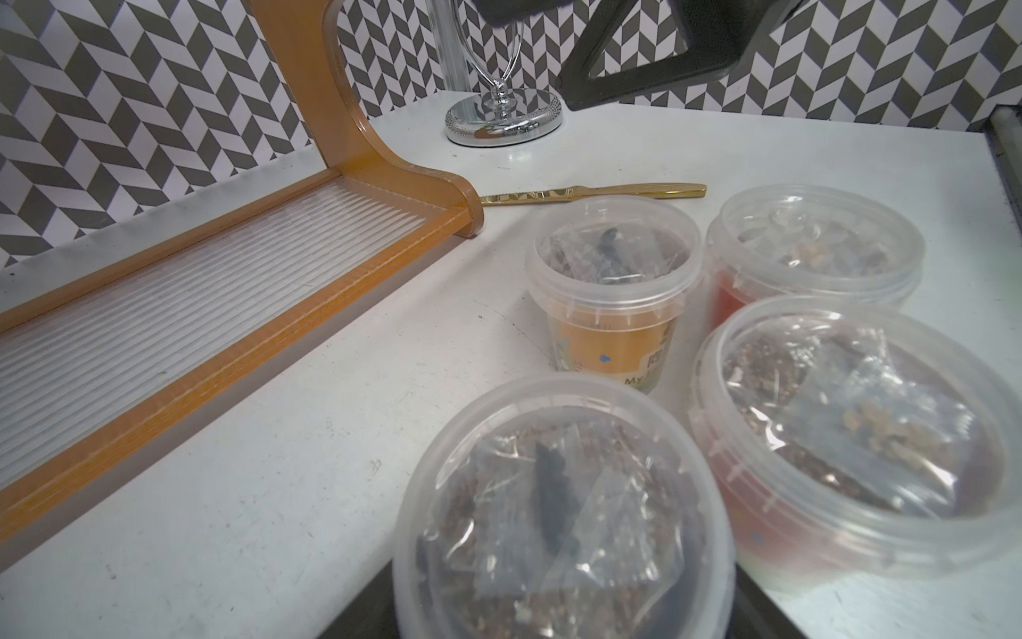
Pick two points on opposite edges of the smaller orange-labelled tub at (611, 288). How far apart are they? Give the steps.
Actual size ≈ 6.1 cm
Edges: (525, 262), (684, 305)
Size in the image = sqrt((684 - 525)^2 + (305 - 262)^2) = 165 px
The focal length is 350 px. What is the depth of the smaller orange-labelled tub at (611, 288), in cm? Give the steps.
Distance from the camera = focal length * actual size / size in the image = 350 * 6.1 / 165 = 12.9 cm
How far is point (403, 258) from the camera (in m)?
0.234
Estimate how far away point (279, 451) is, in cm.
16.4
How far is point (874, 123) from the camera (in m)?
0.403
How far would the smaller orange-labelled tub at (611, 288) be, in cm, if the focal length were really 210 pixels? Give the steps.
Distance from the camera = focal length * actual size / size in the image = 210 * 6.1 / 165 = 7.8 cm
